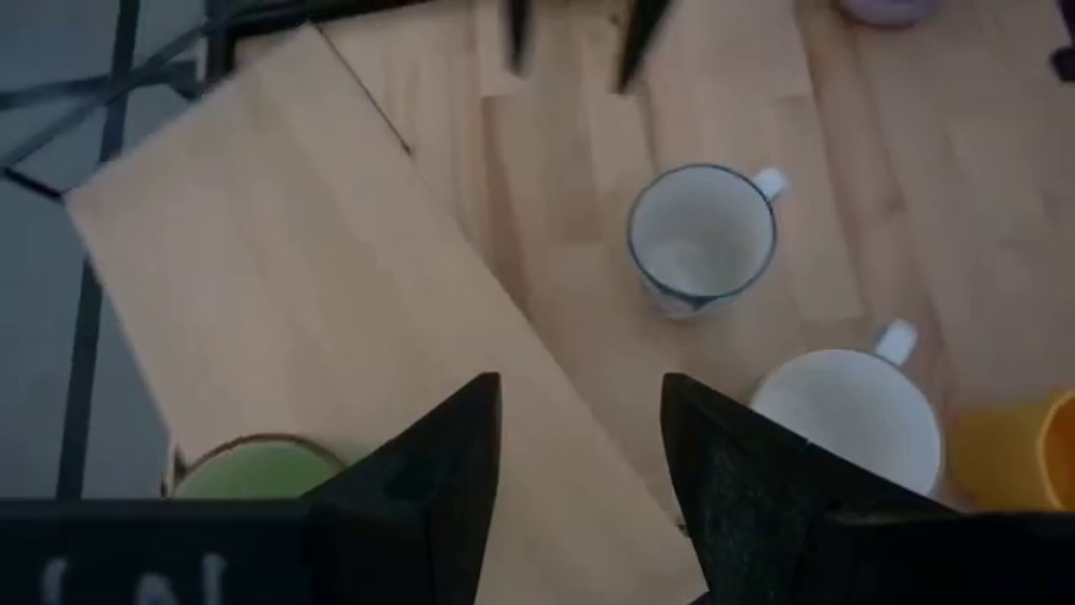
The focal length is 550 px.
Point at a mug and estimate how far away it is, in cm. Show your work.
Location: (699, 220)
Endpoints: (629, 242), (775, 242)
Apparent size = 775 − 629 = 146 px
True size ≈ 8.3 cm
Distance from the camera = focal length × true size ÷ apparent size = 550 × 8.3 ÷ 146 = 31.3 cm
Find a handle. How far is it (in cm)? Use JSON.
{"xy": [897, 341], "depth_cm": 37.9}
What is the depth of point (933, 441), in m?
0.265
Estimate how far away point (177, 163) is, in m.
0.332
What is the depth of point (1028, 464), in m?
0.282
